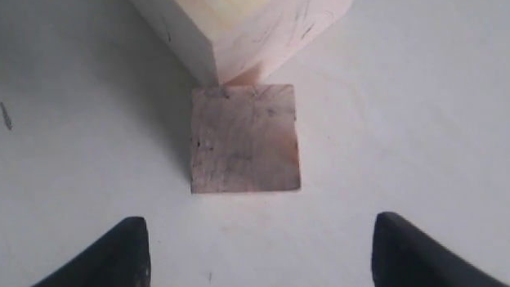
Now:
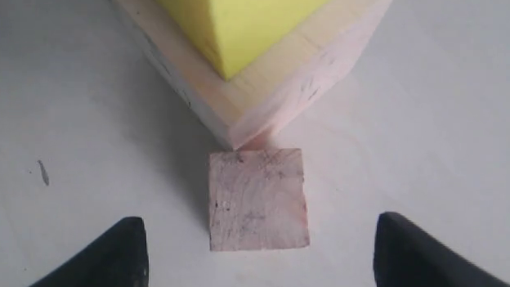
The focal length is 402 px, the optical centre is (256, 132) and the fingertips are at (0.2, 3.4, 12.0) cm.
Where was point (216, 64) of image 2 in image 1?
out of view
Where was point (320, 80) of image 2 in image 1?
[316, 13]
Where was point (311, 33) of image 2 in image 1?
out of view
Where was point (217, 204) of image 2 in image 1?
[200, 143]
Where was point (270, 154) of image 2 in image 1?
[259, 90]
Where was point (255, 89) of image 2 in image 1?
out of view
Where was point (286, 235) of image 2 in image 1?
[275, 176]
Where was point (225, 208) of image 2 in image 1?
[208, 148]
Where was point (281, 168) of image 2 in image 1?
[271, 105]
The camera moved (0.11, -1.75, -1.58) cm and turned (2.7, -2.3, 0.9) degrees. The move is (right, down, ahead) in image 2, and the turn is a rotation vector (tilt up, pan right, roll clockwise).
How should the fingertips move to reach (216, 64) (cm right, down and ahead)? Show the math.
Match in image 1: out of view, so can't triangulate
Estimated depth ≈ 12.1 cm
Right of the camera = (x - centre x) * depth / focal length = (216 - 256) * 12.1 / 402 = -1.2 cm
Down from the camera = (y - centre y) * depth / focal length = (64 - 132) * 12.1 / 402 = -2.0 cm
Offset = (right, down, depth) - fingertips = (-1.2, -2.0, 12.1) - (0.2, 3.4, 12.0) = (-1.4, -5.4, 0.1) cm
Is that point where the fingertips would close? no
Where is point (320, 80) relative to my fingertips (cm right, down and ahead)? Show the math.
Match in image 1: (316, 13)
Lens distortion: small
Corrected for the turn = (316, 13) rotated by (-2.7, 2.3, -0.9) degrees = (330, 32)
Parallax in y = 32 - 80 = -48 px
Pixels from centre = 32 - 132 = -100 px
Depth = (focal length * move down - pixels from centre * move ahead) / parallax = (402 * (-1.75) - (-100) * (-1.58)) / (-48) = (-703.5 - 158) / (-48) = -861.5 / (-48) = 17.9 cm
Right of the camera = (x - centre x) * depth / focal length = (320 - 256) * 17.9 / 402 = 2.8 cm
Down from the camera = (y - centre y) * depth / focal length = (80 - 132) * 17.9 / 402 = -2.3 cm
Offset = (right, down, depth) - fingertips = (2.8, -2.3, 17.9) - (0.2, 3.4, 12.0) = (2.6, -5.7, 5.9) cm
Is that point where the fingertips would close? no
